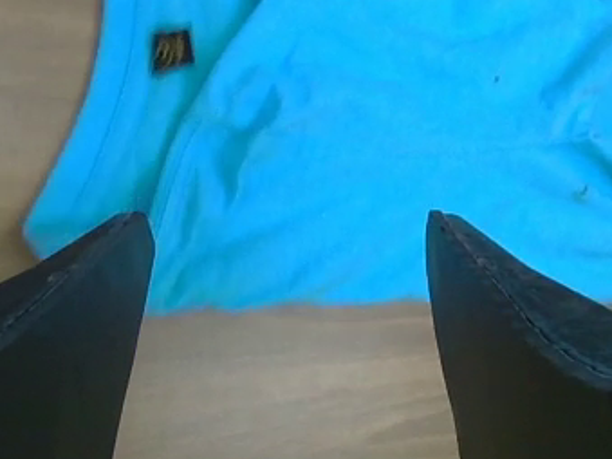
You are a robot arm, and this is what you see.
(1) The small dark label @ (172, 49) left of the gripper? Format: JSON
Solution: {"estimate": true}
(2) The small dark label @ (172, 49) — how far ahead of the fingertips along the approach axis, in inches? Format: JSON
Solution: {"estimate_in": 4.8}
